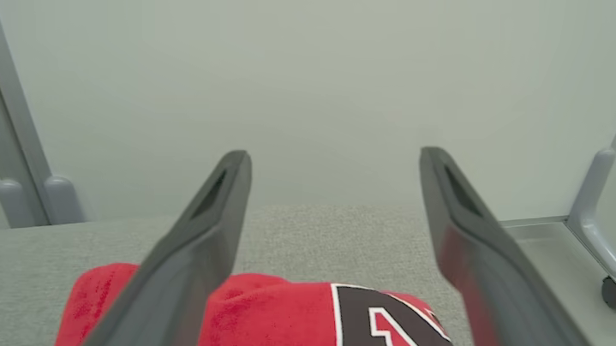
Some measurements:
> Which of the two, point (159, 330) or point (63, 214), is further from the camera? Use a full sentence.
Between point (159, 330) and point (63, 214), the one lying at greater depth is point (63, 214).
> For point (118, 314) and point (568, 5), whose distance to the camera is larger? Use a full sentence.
Between point (118, 314) and point (568, 5), the one lying at greater depth is point (568, 5).
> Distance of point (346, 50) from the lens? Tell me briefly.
The depth at point (346, 50) is 60.5 centimeters.
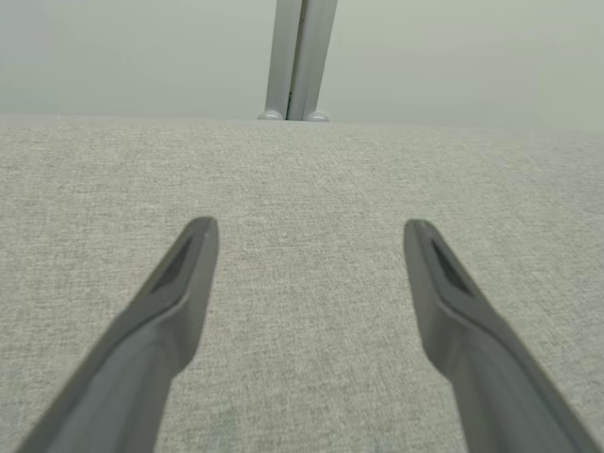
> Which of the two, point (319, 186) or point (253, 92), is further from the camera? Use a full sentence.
Between point (319, 186) and point (253, 92), the one lying at greater depth is point (253, 92).
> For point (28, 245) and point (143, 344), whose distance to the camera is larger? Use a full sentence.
Between point (28, 245) and point (143, 344), the one lying at greater depth is point (28, 245).
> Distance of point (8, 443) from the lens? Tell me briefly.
The depth at point (8, 443) is 13.2 centimeters.
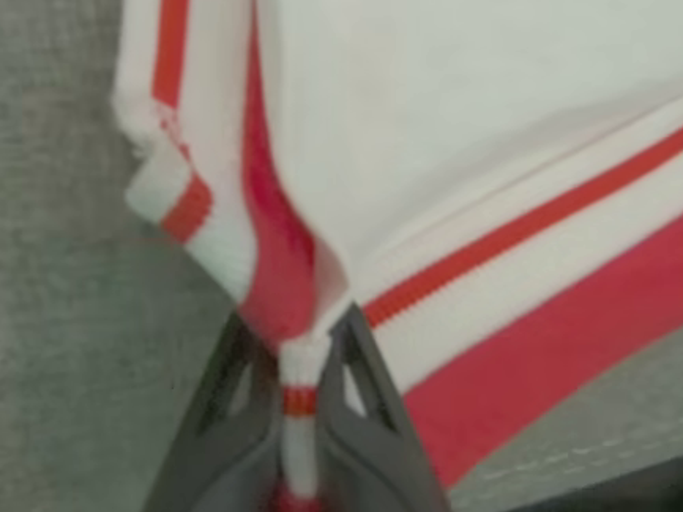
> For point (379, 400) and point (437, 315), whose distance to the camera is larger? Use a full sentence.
Between point (379, 400) and point (437, 315), the one lying at greater depth is point (437, 315).
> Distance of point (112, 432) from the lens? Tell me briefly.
The depth at point (112, 432) is 11.0 centimeters.
